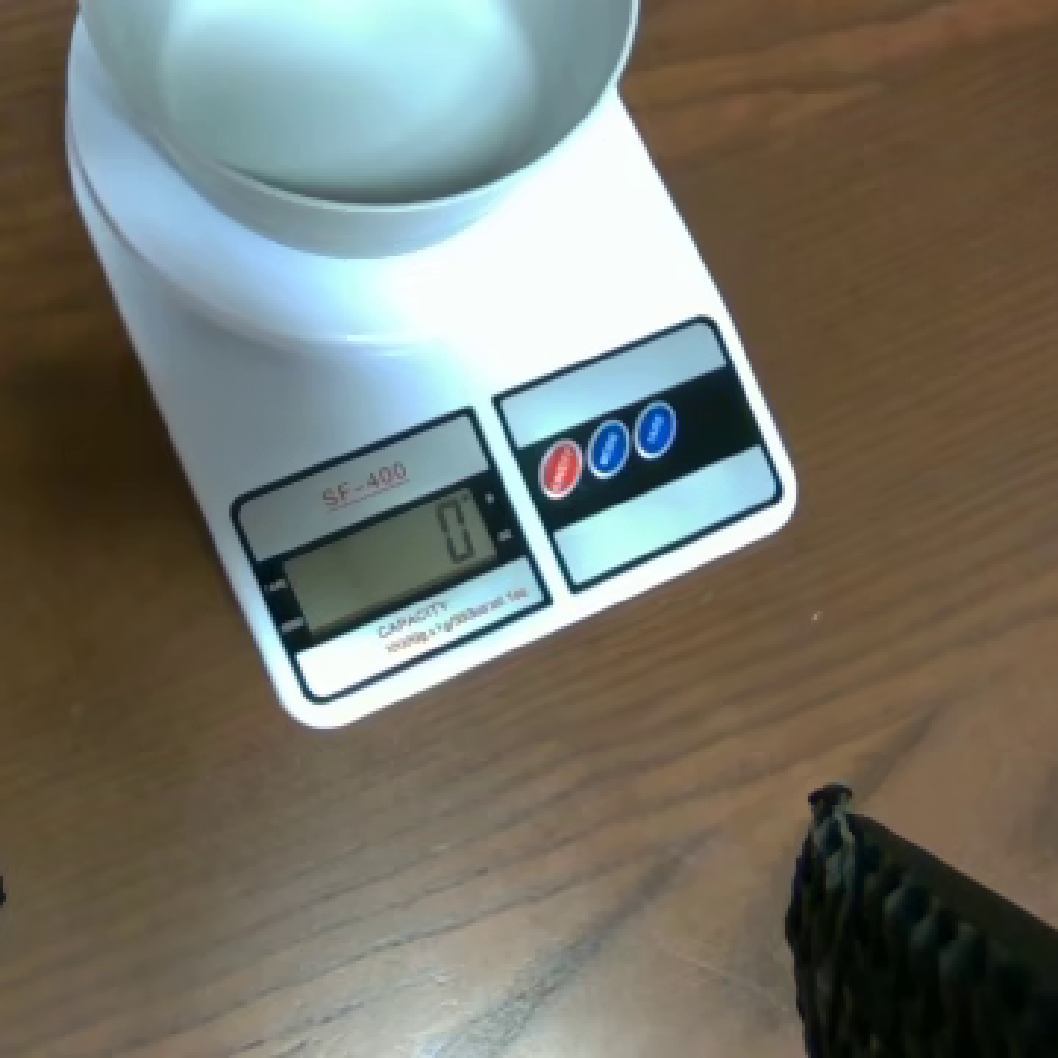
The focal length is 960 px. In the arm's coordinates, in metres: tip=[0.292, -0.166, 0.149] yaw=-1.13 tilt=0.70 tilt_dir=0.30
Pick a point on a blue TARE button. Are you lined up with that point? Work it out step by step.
Blue TARE button: at (659, 415)
Going straight down, the gripper lands at: (322, 799)
Gap right in the picture ≈ 0.086 m
Gap up in the picture ≈ 0.101 m
Picture right, in the arm's axes = (cos(yaw), sin(yaw)) = (cos(-1.13), sin(-1.13)) = (0.427, -0.904)
Picture up, in the arm's axes = (-sin(yaw), cos(yaw)) = (0.904, 0.427)
Move = gap right × picture right + gap up × picture up = 0.086 × (0.427, -0.904) + 0.101 × (0.904, 0.427) = (0.128, -0.035) m
Target = tip + move = (0.292, -0.166) + (0.128, -0.035) = (0.420, -0.201) m
Length of the move = √(0.128² + (-0.035)²) = 0.133 m
Lined up (within 0.02 m)? 0.133 ≥ 0.02, so no
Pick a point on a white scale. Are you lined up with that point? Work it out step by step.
White scale: at (468, 421)
Going straight down, the gripper lands at: (322, 799)
Gap right in the picture ≈ 0.034 m
Gap up in the picture ≈ 0.096 m
Picture right, in the arm's axes = (cos(yaw), sin(yaw)) = (cos(-1.13), sin(-1.13)) = (0.427, -0.904)
Picture up, in the arm's axes = (-sin(yaw), cos(yaw)) = (0.904, 0.427)
Move = gap right × picture right + gap up × picture up = 0.034 × (0.427, -0.904) + 0.096 × (0.904, 0.427) = (0.101, 0.010) m
Target = tip + move = (0.292, -0.166) + (0.101, 0.010) = (0.393, -0.156) m
Length of the move = √(0.101² + 0.010²) = 0.101 m
Lined up (within 0.02 m)? 0.101 ≥ 0.02, so no
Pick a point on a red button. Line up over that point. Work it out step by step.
Red button: at (559, 471)
Going straight down, the gripper lands at: (322, 799)
Gap right in the picture ≈ 0.058 m
Gap up in the picture ≈ 0.084 m
Picture right, in the arm's axes = (cos(yaw), sin(yaw)) = (cos(-1.13), sin(-1.13)) = (0.427, -0.904)
Picture up, in the arm's axes = (-sin(yaw), cos(yaw)) = (0.904, 0.427)
Move = gap right × picture right + gap up × picture up = 0.058 × (0.427, -0.904) + 0.084 × (0.904, 0.427) = (0.101, -0.017) m
Target = tip + move = (0.292, -0.166) + (0.101, -0.017) = (0.393, -0.183) m
Length of the move = √(0.101² + (-0.017)²) = 0.102 m
Lined up already (within 0.02 m)? 0.102 ≥ 0.02, so no
